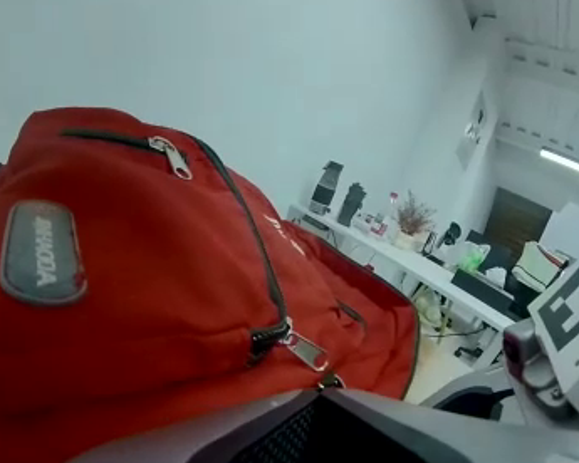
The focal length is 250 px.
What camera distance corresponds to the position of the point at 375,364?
23.2 cm

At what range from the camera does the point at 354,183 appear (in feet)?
3.675

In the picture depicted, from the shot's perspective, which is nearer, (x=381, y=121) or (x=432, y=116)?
(x=381, y=121)

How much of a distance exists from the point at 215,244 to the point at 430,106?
2.121 meters

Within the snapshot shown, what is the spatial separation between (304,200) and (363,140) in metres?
0.506

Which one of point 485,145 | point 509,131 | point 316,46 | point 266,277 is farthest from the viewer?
point 509,131

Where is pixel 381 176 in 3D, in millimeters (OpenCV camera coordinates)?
(613, -379, 1645)

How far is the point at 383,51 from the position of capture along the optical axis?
119.7 centimetres

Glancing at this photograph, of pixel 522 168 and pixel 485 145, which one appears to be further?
pixel 522 168

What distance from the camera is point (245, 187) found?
0.265m

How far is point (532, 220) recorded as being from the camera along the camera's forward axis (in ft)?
13.185

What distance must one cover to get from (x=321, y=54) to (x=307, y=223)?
29.69 inches

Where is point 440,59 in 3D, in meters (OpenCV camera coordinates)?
(1.054, -1.293, 1.526)

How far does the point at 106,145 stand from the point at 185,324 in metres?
0.125

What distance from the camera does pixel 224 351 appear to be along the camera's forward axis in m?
0.092

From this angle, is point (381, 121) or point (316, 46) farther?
point (381, 121)

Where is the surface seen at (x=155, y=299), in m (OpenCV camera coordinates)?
(-0.048, 0.023, 0.083)

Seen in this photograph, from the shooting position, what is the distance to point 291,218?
125.6 cm

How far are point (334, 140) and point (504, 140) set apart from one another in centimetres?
358.1

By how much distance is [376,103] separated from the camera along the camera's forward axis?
1.329 m

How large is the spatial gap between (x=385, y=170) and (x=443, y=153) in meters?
0.547

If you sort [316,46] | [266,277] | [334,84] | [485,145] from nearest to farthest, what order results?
[266,277] → [316,46] → [334,84] → [485,145]

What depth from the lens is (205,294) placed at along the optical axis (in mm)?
99
